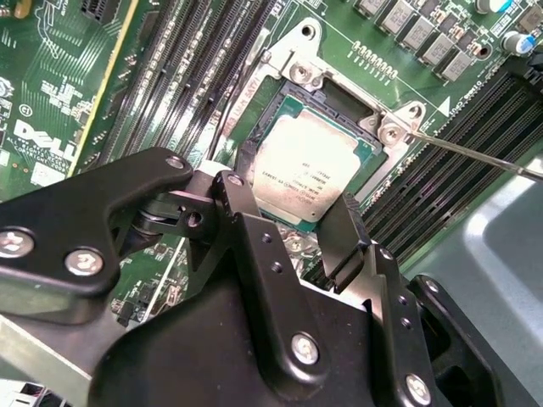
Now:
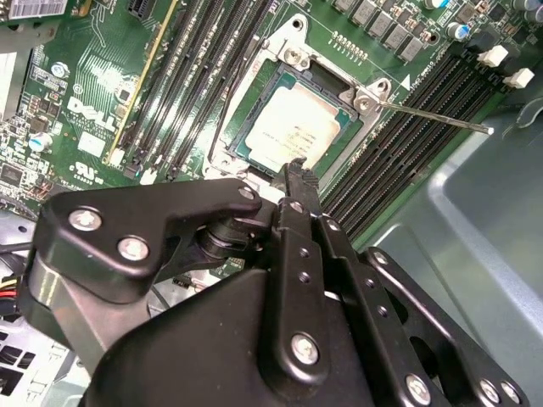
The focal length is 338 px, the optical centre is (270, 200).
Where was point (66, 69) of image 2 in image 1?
[8, 85]
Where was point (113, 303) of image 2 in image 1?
on the gripper
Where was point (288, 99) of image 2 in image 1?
[293, 130]
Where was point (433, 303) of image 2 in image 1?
on the gripper
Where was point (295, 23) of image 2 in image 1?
[305, 30]
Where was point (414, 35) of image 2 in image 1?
[460, 47]
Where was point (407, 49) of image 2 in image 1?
[451, 66]
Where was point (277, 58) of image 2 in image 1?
[280, 75]
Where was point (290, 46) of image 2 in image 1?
[298, 59]
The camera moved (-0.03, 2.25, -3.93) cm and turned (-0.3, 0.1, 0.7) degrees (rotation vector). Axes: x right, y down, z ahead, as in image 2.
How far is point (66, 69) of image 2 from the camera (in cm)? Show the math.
Match in image 1: (8, 85)
Lens distortion: small
Corrected for the turn = (8, 85) rotated by (0.3, -0.1, -0.7) degrees = (5, 86)
Shift in x = 5 - 66 = -61 px
Pixels from centre = 5 - 270 = -265 px
Depth = (focal length * move right - pixels from centre * move ahead) / shift = (338 * (-0.03) - (-265) * (-3.93)) / (-61) = (-10.14 - 1041.45) / (-61) = -1051.59 / (-61) = 17.2 cm
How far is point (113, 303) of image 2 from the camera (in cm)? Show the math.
Match in image 1: it moves with the camera, so can't triangulate
Depth ~ 6.8 cm
